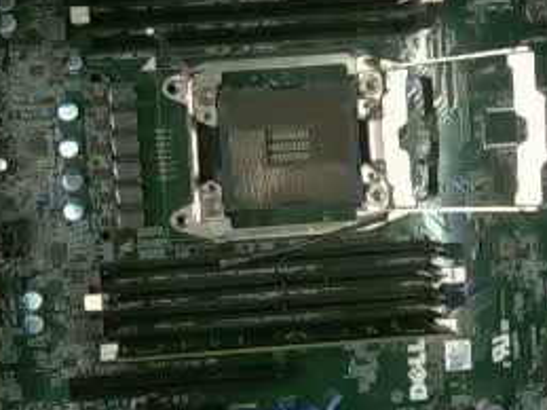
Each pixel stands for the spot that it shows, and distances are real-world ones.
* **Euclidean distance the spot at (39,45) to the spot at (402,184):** 16.2 cm.
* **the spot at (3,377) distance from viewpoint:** 34.1 cm.
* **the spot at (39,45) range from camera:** 33.7 cm.
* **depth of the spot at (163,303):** 35.0 cm.
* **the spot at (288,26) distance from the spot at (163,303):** 12.8 cm.
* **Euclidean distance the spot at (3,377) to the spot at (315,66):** 18.7 cm.
